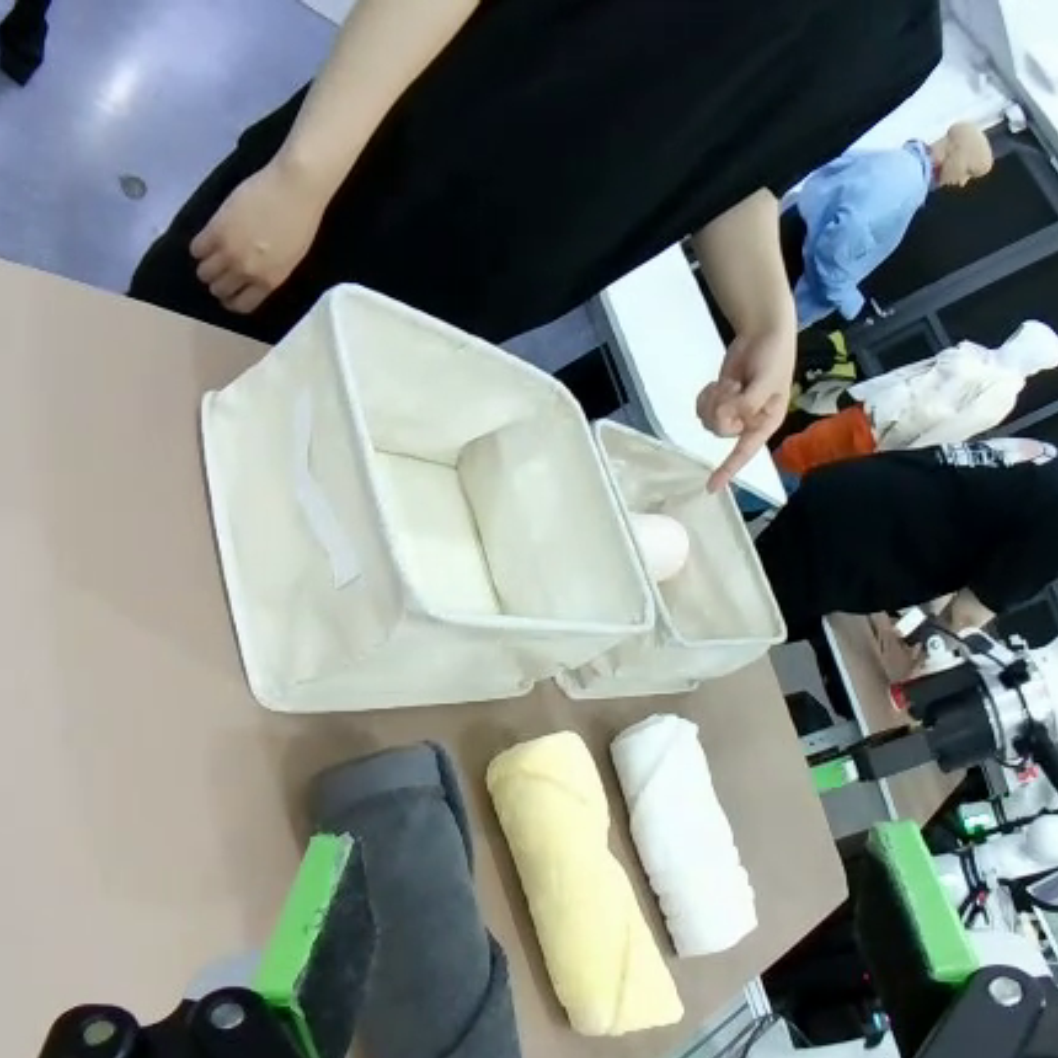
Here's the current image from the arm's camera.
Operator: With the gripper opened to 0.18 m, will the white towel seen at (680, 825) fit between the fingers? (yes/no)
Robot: Yes.
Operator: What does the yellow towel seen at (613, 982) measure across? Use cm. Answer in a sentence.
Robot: Measured across, the yellow towel seen at (613, 982) comes to 6.8 cm.
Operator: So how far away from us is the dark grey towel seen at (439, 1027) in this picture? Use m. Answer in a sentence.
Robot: The dark grey towel seen at (439, 1027) lies at roughly 0.418 m from the camera.
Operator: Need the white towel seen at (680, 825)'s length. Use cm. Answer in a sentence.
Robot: The span of the white towel seen at (680, 825) along its longest direction is 21.3 cm.
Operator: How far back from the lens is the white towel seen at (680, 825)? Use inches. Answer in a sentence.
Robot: Along the camera's viewing axis, the white towel seen at (680, 825) is 29.0 in out.
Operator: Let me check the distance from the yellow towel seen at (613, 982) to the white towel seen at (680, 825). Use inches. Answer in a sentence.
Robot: The straight-line distance between the yellow towel seen at (613, 982) and the white towel seen at (680, 825) is 7.7 in.
